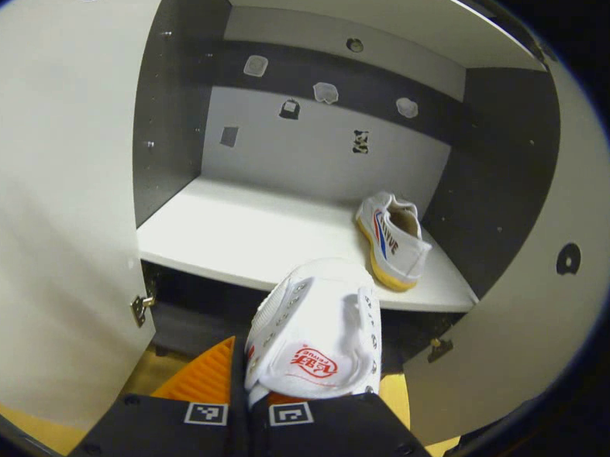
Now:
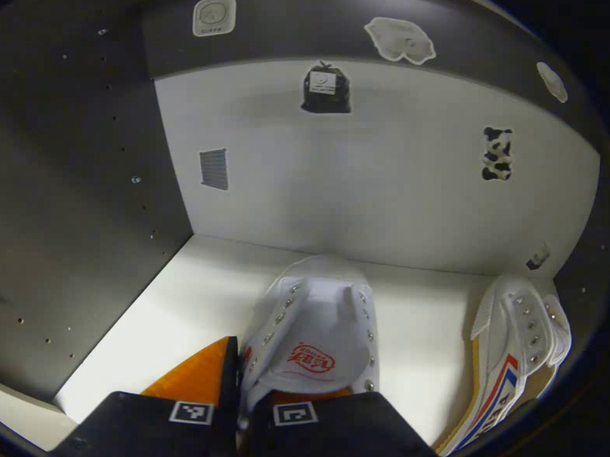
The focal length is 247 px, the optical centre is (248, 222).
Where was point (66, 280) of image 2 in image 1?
[167, 159]
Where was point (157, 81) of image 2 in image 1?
[214, 87]
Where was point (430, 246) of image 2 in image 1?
[329, 184]
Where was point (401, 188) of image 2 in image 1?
[313, 152]
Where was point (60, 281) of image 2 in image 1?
[166, 158]
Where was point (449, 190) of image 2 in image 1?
[336, 154]
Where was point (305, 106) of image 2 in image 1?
[280, 114]
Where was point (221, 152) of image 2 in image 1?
[236, 128]
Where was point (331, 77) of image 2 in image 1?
[294, 104]
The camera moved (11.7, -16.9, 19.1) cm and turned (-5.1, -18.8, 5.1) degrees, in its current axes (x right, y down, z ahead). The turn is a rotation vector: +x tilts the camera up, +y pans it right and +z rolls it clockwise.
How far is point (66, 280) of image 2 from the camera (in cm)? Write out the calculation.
In image 1: (167, 159)
Lens distortion: too large to triangulate
Depth ~ 13.8 cm
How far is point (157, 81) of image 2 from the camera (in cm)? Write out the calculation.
In image 1: (214, 87)
Lens distortion: too large to triangulate
Depth ~ 16.9 cm
